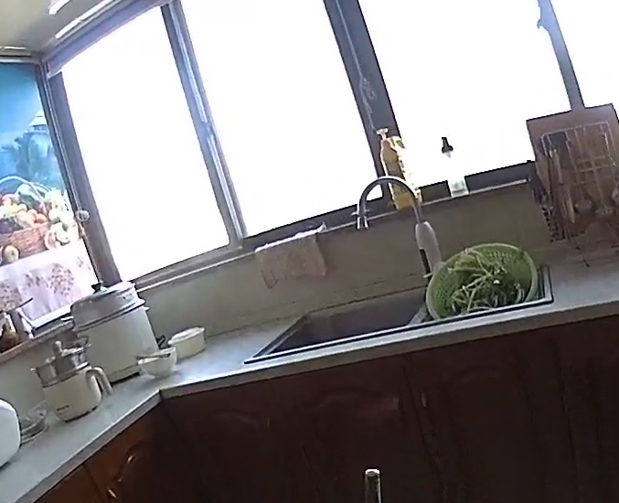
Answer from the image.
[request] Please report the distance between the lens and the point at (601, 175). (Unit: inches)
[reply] About 52.9 in.
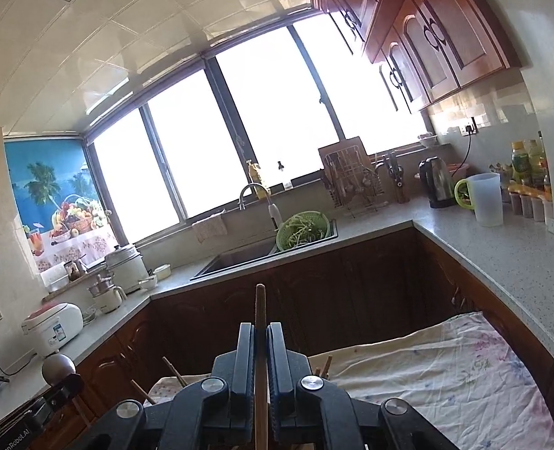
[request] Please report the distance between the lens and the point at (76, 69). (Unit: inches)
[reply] About 45.1 in.
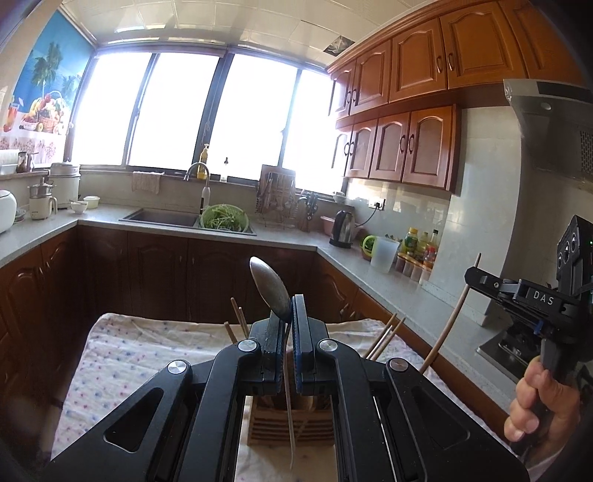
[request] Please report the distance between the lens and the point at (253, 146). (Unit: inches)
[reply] About 68.5 in.
